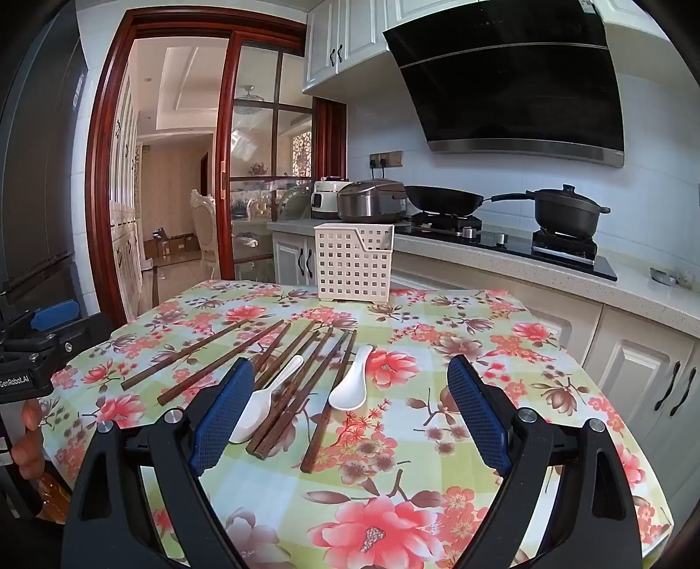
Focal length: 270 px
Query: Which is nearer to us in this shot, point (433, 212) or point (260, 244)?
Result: Point (433, 212) is closer.
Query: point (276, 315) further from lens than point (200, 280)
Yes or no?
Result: no
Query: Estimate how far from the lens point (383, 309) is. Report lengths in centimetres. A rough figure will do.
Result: Point (383, 309) sits about 50cm away.
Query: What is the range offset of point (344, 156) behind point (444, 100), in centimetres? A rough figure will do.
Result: The gap is 81cm.
